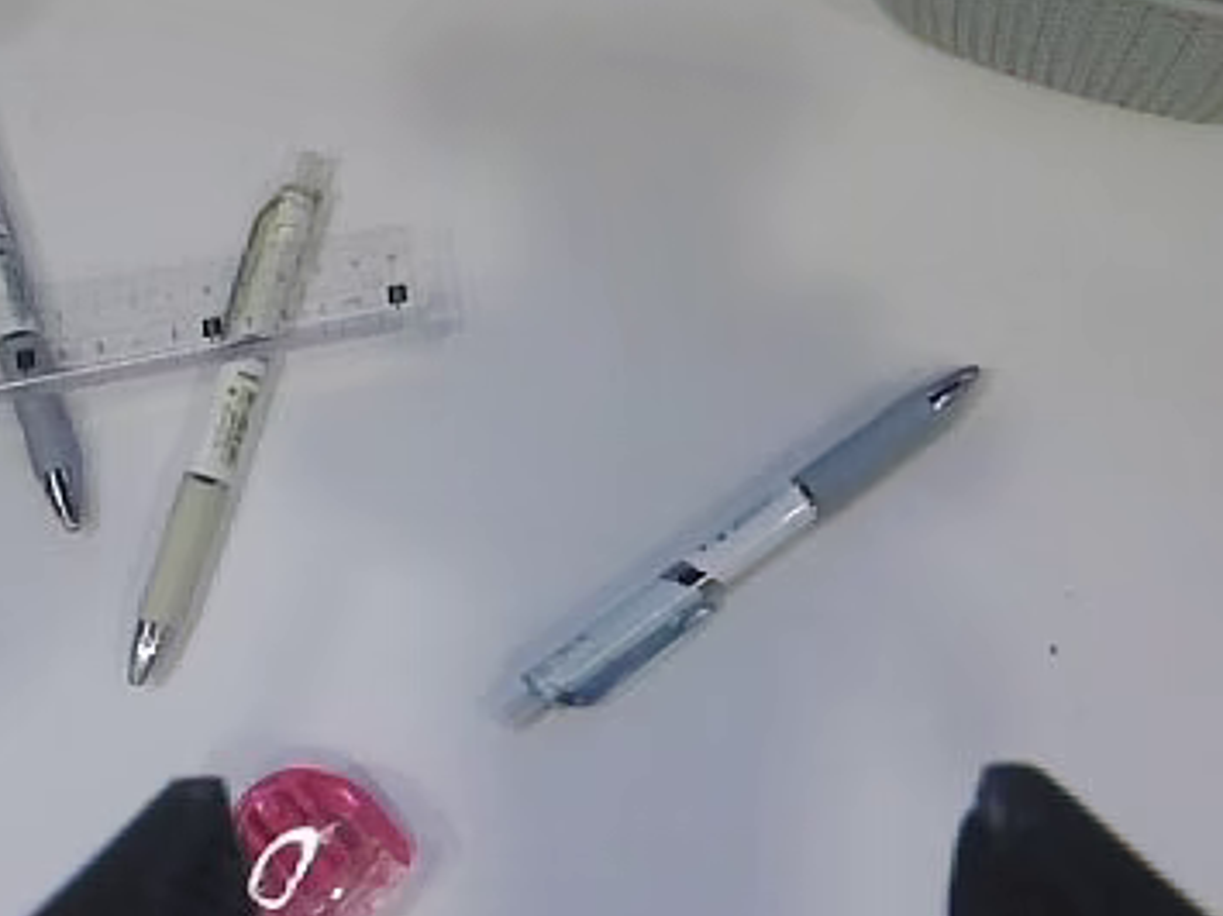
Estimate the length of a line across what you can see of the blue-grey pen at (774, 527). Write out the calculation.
Actual size: about 14.4 cm
Endpoints: (519, 719), (979, 374)
Size in the image = sqrt((979 - 519)^2 + (719 - 374)^2) = 575 px
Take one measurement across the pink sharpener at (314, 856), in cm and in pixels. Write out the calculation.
Actual size: about 4.2 cm
Endpoints: (248, 791), (373, 915)
Size in the image = sqrt((373 - 248)^2 + (915 - 791)^2) = 176 px
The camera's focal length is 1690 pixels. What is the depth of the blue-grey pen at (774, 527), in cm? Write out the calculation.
Depth = focal length * actual size / size in the image = 1690 * 14.4 / 575 = 42.3 cm
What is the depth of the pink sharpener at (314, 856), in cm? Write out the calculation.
Depth = focal length * actual size / size in the image = 1690 * 4.2 / 176 = 40.3 cm
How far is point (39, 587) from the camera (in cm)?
44.2
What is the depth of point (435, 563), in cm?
43.4
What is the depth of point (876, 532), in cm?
42.5
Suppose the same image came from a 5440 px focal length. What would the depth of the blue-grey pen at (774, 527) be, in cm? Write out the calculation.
Depth = focal length * actual size / size in the image = 5440 * 14.4 / 575 = 136.2 cm
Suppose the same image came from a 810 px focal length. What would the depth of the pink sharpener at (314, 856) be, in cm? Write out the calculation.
Depth = focal length * actual size / size in the image = 810 * 4.2 / 176 = 19.3 cm
